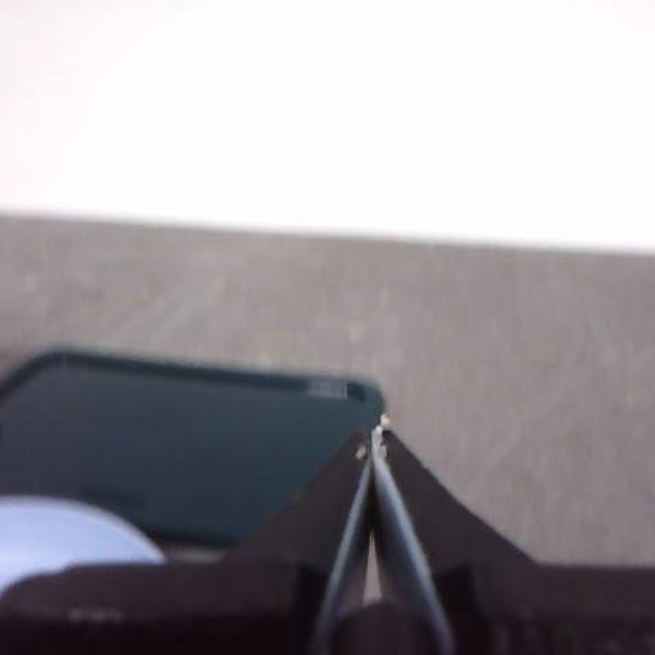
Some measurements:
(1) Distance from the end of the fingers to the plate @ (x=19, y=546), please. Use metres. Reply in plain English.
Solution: From the end effector fingertips to the plate @ (x=19, y=546) it is 0.226 m.
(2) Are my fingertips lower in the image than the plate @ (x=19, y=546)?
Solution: No.
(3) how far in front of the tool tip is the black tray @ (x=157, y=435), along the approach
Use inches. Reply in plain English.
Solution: Depth-wise, along the approach, the black tray @ (x=157, y=435) lies in front of the fingers by 8.9 in.
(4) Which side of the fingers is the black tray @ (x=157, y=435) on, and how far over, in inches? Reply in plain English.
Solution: To line the gripper up with the black tray @ (x=157, y=435), it needs to move 5.2 in to the left.
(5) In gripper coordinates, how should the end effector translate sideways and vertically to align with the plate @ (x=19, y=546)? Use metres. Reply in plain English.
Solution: To line the gripper up with the plate @ (x=19, y=546) in its own frame, it should move 0.156 m to the left and 0.117 m down.
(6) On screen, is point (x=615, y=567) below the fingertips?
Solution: Yes.
